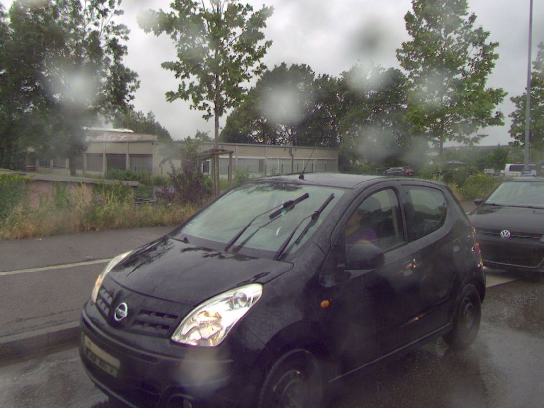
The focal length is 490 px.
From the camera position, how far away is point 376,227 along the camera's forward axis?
4.72m

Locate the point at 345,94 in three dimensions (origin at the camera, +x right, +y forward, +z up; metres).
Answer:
(9.64, 66.02, 13.97)

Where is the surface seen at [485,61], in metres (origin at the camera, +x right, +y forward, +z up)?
(8.61, 21.05, 5.63)

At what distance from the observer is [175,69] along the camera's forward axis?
12.4 m

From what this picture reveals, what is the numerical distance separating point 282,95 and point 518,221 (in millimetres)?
74086

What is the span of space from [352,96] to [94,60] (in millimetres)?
40821

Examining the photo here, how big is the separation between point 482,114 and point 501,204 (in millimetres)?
14749

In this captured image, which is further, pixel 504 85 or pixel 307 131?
pixel 307 131

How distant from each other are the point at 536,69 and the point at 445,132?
1307 centimetres

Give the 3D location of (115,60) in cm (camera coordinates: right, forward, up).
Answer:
(-1189, 3568, 1056)

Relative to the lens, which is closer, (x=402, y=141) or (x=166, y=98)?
(x=166, y=98)

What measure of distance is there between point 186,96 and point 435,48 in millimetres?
12182

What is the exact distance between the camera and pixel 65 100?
112 feet

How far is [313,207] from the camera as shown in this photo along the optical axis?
4.51 metres

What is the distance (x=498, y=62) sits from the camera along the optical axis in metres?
20.4

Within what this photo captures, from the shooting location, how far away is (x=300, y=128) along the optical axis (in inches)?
3161

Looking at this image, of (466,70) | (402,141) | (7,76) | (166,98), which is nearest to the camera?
(166,98)

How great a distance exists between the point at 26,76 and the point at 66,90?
9.58 feet

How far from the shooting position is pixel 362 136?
62.0 meters

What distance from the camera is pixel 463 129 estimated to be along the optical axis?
21.7 m

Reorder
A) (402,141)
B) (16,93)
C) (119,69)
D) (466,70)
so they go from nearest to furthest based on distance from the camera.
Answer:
(466,70) → (16,93) → (119,69) → (402,141)

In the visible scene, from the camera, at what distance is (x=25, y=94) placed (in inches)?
1249

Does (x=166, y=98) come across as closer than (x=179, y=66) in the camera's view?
Yes
